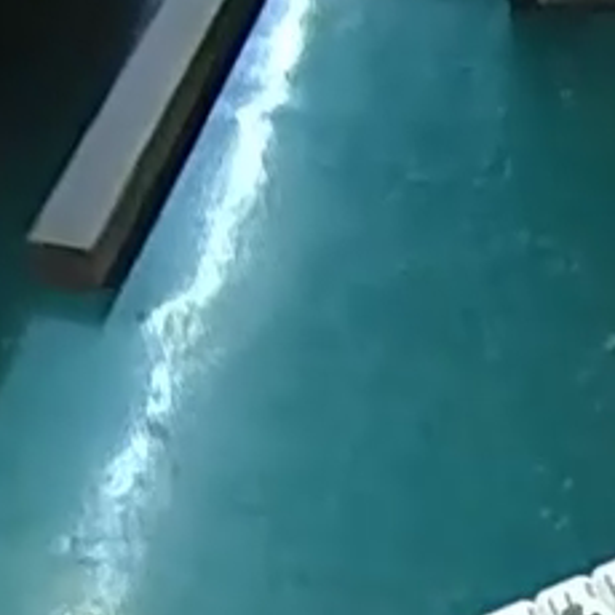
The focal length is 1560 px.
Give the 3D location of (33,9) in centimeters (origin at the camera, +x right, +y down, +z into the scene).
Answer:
(-9.9, -10.7, 58.0)

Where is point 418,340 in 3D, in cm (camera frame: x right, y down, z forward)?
(2.9, 0.9, 40.9)

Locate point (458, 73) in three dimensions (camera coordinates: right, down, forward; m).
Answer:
(0.047, -0.072, 0.494)

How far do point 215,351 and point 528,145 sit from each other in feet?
0.405

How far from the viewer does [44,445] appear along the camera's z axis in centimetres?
39.2

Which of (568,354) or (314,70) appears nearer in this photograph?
(568,354)

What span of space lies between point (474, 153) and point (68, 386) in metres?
0.144

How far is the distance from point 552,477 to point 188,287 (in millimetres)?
116

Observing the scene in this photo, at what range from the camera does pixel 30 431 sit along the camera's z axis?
0.395 meters

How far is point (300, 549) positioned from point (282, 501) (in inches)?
0.58

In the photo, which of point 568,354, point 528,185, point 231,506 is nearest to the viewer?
point 231,506

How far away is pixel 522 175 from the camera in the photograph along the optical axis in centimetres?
46.2

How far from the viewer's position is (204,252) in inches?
17.18

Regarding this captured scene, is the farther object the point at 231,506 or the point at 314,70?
the point at 314,70

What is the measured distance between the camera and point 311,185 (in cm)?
44.8

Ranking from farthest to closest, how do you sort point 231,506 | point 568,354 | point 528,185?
point 528,185 → point 568,354 → point 231,506

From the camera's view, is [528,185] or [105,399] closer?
[105,399]

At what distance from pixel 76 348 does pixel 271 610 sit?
0.103 meters

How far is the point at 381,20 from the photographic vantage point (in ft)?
1.693

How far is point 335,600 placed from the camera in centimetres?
35.2

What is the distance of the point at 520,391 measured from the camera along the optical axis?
1.305 ft

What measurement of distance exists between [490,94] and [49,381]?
0.555ft

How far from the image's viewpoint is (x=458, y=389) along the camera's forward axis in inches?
15.63
